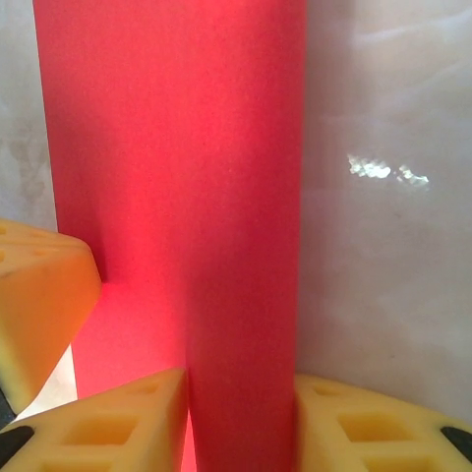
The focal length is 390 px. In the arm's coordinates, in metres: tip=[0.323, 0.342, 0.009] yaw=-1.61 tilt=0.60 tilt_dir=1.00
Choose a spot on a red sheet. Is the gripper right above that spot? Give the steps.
Red sheet: at (173, 98)
Spot straight below the gripper: (238, 386)
Error right in the image ~ -0.016 m
Error up in the image ~ 0.068 m
Image right, in the arm's axes = (cos(yaw), sin(yaw)) = (cos(-1.61), sin(-1.61)) = (-0.039, -0.999)
Image up, in the arm's axes = (-sin(yaw), cos(yaw)) = (0.999, -0.039)
Move = error right * image right + error up * image up = -0.016 * (-0.039, -0.999) + 0.068 * (0.999, -0.039) = (0.069, 0.013) m
Target = tip + move = (0.323, 0.342) + (0.069, 0.013) = (0.392, 0.355) m
Length of the move = sqrt(0.069**2 + 0.013**2) = 0.070 m
Lined up (within 0.02 m)? 0.070 >= 0.02, so no
